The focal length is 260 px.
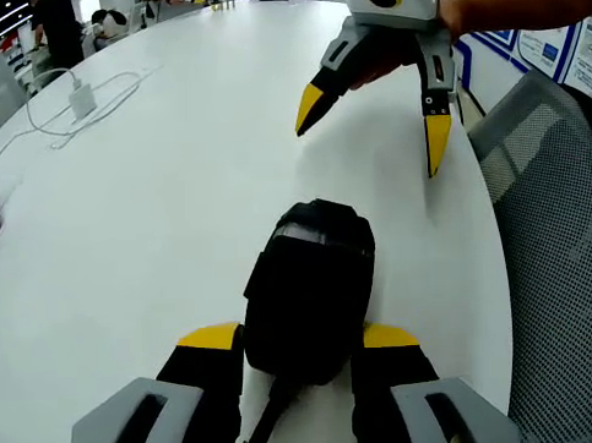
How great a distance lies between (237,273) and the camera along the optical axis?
0.176 m

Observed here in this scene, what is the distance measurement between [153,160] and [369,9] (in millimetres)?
251

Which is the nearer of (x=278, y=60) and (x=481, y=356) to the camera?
(x=481, y=356)

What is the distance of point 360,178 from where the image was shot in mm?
234

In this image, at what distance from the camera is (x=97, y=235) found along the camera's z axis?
0.185 metres

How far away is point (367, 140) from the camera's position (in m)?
0.270

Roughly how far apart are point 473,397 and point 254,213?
7.40 inches

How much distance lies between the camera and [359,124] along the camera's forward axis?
29.0 centimetres

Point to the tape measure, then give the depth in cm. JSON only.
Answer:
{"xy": [309, 290], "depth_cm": 8.6}

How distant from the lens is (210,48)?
47.9cm

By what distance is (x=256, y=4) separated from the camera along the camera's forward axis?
104.5cm

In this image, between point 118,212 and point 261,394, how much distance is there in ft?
0.641

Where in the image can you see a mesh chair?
(576,275)

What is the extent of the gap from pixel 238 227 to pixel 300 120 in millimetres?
114

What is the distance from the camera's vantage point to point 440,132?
17.1 centimetres

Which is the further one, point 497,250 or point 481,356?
point 497,250

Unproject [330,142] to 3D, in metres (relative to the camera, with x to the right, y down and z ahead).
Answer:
(0.036, -0.084, 0.264)

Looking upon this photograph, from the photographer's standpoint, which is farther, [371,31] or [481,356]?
[371,31]

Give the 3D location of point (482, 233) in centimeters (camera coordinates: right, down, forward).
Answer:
(17.6, 1.4, 20.0)
